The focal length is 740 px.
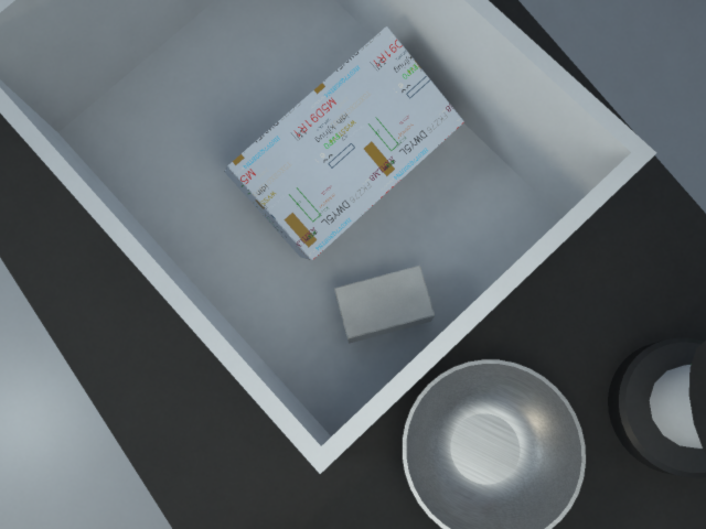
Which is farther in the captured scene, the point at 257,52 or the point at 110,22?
the point at 257,52

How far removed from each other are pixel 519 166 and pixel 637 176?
10.9 cm

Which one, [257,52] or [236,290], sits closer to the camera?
[236,290]

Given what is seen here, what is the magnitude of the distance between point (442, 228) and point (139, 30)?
322 millimetres

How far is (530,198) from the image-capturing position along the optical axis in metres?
0.657

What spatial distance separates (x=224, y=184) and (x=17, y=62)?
0.638 ft

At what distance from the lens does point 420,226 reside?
65.3 centimetres

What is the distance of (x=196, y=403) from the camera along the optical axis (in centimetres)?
62.8

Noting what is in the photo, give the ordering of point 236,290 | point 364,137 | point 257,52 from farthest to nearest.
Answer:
point 257,52, point 236,290, point 364,137

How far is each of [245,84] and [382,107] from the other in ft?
0.516

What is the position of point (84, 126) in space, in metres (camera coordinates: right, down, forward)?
(-0.250, -0.129, 0.679)

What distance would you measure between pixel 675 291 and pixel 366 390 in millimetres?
279

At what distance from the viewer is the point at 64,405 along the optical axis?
1.325 m

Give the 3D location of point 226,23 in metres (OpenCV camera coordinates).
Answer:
(-0.120, -0.229, 0.697)

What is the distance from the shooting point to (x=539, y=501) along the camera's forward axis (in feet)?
1.927

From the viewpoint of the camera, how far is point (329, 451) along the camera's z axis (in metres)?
0.454

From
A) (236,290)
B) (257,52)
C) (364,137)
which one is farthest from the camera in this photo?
(257,52)

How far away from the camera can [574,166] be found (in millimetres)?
567

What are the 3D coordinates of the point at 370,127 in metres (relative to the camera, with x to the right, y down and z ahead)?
(0.014, -0.111, 0.595)

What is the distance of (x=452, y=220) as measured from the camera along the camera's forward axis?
654mm

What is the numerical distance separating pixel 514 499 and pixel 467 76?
1.128 feet

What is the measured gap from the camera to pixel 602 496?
60.8 cm
